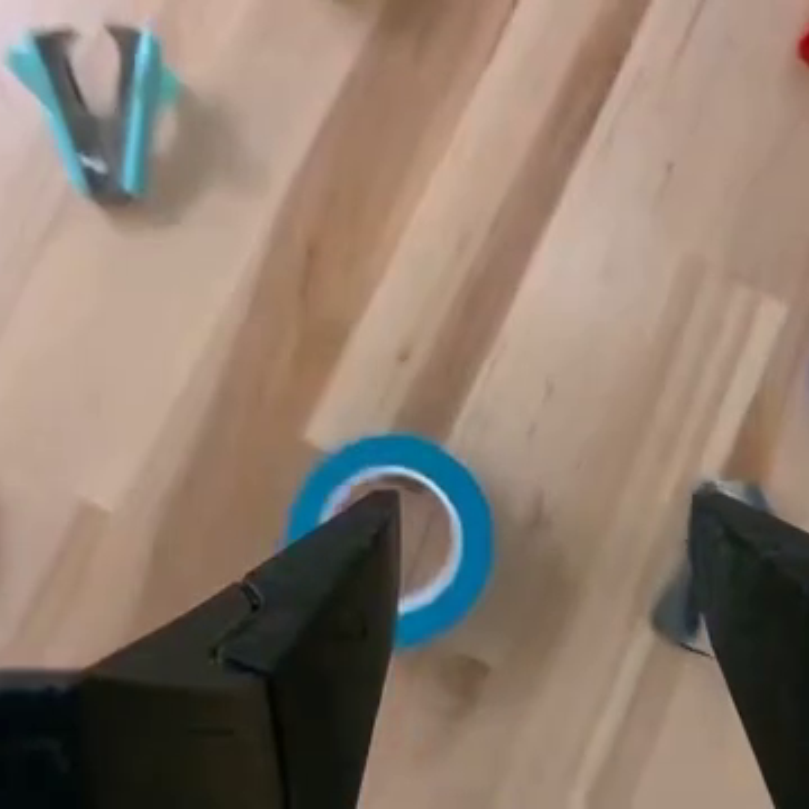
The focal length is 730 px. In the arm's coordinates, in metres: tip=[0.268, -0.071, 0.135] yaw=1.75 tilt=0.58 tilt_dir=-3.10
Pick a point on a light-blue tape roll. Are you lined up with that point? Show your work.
Light-blue tape roll: at (470, 540)
Where the gripper would land: (485, 557)
Gap right in the image ≈ -0.004 m
Gap up in the image ≈ 0.005 m
Image right, in the arm's axes = (cos(yaw), sin(yaw)) = (cos(1.75), sin(1.75)) = (-0.178, 0.984)
Image up, in the arm's axes = (-sin(yaw), cos(yaw)) = (-0.984, -0.178)
Move = gap right * image right + gap up * image up = -0.004 * (-0.178, 0.984) + 0.005 * (-0.984, -0.178) = (-0.004, -0.005) m
New position = tip + move = (0.268, -0.071) + (-0.004, -0.005) = (0.264, -0.076) m
Distance to move = sqrt((-0.004)^2 + (-0.005)^2) = 0.006 m
Lined up (within 0.02 m)? 0.006 < 0.02, so yes
